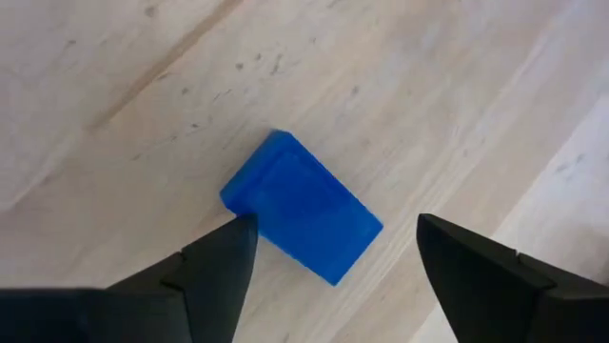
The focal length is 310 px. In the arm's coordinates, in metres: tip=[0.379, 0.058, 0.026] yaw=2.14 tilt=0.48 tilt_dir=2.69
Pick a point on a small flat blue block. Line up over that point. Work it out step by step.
Small flat blue block: at (304, 207)
Where the gripper would land: (317, 217)
Offset right in the image ~ -0.006 m
Offset up in the image ~ 0.004 m
Image right, in the arm's axes = (cos(yaw), sin(yaw)) = (cos(2.14), sin(2.14)) = (-0.539, 0.842)
Image up, in the arm's axes = (-sin(yaw), cos(yaw)) = (-0.842, -0.539)
Move = offset right * image right + offset up * image up = -0.006 * (-0.539, 0.842) + 0.004 * (-0.842, -0.539) = (0.000, -0.007) m
New position = tip + move = (0.379, 0.058) + (0.000, -0.007) = (0.379, 0.051) m
Length of the move = sqrt(0.000**2 + (-0.007)**2) = 0.007 m
Lined up before moving (within 0.02 m)? 0.007 < 0.02, so yes
